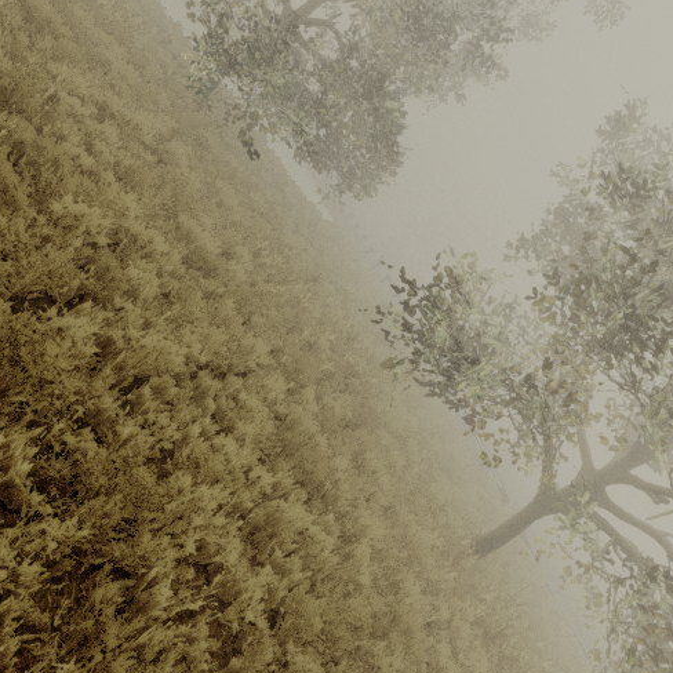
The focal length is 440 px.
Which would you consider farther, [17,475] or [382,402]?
[382,402]

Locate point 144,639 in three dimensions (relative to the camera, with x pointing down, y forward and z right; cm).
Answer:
(198, 296, -126)

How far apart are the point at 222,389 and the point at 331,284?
33.2 ft

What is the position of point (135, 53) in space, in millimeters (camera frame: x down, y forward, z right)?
(-6757, 10418, -4776)

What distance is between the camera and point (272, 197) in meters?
15.2

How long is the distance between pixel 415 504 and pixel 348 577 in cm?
387

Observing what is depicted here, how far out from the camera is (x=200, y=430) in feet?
16.2

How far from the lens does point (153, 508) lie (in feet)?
11.6

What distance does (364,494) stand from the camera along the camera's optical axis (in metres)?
7.18

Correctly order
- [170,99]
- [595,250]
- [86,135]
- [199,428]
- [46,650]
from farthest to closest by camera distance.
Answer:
[595,250], [170,99], [86,135], [199,428], [46,650]

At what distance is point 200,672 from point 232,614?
1.48 ft

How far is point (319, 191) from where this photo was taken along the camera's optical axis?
17.2 m

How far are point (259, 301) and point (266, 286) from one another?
392 mm

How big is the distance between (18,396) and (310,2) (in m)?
14.9

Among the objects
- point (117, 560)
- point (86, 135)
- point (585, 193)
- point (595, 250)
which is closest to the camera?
point (117, 560)

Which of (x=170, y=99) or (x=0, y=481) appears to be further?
(x=170, y=99)

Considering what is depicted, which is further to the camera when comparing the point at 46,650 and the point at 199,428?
the point at 199,428

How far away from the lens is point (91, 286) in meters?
4.60

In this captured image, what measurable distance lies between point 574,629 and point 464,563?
1377 centimetres

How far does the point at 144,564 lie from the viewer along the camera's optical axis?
329 cm

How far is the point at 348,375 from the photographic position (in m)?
9.82

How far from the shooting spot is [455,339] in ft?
23.3

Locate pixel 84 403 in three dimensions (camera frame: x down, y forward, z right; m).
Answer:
(0.58, 3.93, -2.21)
